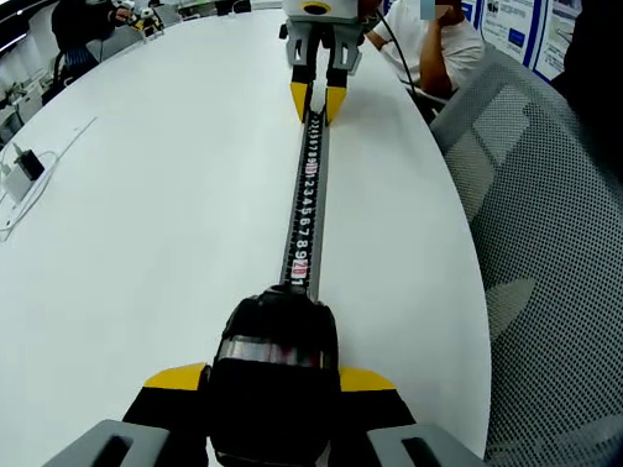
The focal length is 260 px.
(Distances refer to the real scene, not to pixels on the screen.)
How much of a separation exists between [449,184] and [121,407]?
355 mm

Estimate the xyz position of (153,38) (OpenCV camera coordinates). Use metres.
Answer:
(-0.729, -0.993, 0.849)

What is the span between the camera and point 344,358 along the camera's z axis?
0.501 feet

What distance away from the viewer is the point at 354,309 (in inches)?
6.85

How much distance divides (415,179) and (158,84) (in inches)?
20.32

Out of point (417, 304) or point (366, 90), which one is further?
point (366, 90)

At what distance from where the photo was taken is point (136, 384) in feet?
0.41

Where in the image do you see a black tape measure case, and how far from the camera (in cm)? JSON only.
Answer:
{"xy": [273, 372], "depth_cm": 7.5}

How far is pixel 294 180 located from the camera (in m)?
0.24

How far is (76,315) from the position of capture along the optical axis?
146 mm

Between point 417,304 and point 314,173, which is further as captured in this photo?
point 314,173

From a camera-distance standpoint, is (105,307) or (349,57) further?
(349,57)

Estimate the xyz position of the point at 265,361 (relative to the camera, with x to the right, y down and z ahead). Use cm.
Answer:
(-1.4, 4.1, 7.7)

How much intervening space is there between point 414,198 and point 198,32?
43.53 inches

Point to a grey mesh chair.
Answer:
(555, 267)

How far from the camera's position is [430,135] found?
1.001 feet

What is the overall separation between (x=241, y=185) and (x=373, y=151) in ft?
0.48

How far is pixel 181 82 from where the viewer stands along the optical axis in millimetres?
406

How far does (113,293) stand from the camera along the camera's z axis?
163mm
